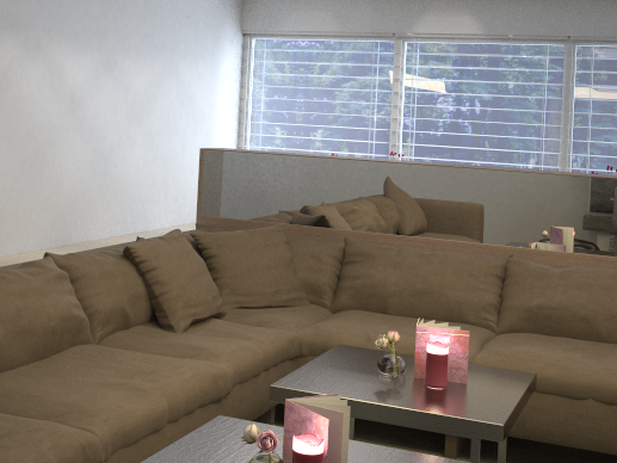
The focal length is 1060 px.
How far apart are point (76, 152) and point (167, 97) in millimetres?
1733

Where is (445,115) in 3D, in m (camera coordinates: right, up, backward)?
(1.45, 1.24, -11.34)

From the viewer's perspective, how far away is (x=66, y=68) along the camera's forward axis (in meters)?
8.45

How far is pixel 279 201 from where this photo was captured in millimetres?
4949

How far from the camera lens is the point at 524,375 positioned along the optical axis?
3.51m

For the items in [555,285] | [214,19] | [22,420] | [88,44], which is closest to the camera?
[22,420]

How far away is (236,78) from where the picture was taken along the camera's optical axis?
1185cm

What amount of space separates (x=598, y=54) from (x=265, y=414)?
25.5 ft

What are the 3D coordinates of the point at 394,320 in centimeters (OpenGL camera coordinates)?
(34, -35, -434)

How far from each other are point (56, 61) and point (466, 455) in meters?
5.44

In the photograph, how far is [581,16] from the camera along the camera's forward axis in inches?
419

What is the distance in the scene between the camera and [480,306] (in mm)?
4337

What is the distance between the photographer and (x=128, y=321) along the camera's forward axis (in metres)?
3.76

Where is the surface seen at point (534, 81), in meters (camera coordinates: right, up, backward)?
(2.30, 1.54, -11.02)

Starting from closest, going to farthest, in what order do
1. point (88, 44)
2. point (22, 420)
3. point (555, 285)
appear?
point (22, 420)
point (555, 285)
point (88, 44)

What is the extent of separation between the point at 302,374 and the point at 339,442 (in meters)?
0.96

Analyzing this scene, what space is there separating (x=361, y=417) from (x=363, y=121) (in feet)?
28.7

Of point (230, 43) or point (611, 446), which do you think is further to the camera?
point (230, 43)

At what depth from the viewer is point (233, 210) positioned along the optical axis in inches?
198

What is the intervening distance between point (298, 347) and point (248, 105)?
8.21 meters

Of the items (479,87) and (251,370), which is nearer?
(251,370)

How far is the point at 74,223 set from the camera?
884 centimetres
